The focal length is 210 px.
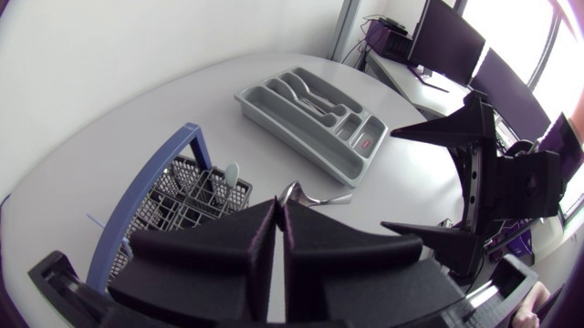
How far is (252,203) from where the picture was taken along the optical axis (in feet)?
1.24

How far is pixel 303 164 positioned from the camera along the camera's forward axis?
1.510 ft

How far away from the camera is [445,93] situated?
1059mm

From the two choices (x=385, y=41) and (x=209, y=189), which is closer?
(x=209, y=189)

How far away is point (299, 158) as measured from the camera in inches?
18.50

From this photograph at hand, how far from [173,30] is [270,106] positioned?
391 mm

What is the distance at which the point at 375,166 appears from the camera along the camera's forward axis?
49.8 centimetres

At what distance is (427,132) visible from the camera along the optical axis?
11.6 centimetres

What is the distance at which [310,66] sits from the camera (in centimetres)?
79.4

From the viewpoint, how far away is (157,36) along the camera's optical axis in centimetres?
46.2

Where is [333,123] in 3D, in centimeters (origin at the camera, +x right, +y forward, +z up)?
(12.9, 52.1, 6.5)

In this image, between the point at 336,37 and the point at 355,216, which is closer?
the point at 355,216

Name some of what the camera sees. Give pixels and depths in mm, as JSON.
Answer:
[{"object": "drawer organizer", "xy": [310, 123], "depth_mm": 495}]

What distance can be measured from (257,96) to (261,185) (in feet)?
0.85

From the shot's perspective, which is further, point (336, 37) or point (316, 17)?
point (316, 17)

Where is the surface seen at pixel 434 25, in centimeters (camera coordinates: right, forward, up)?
(84.2, 76.6, 68.3)

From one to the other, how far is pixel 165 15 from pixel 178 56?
157mm

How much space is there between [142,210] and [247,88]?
1.280 feet
